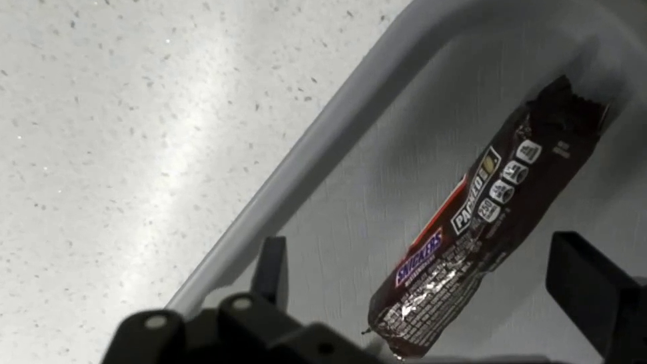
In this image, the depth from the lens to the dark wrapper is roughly 17 centimeters.
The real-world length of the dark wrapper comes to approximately 13 centimeters.
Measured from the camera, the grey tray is 18 centimeters away.
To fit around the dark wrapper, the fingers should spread 3 centimeters.
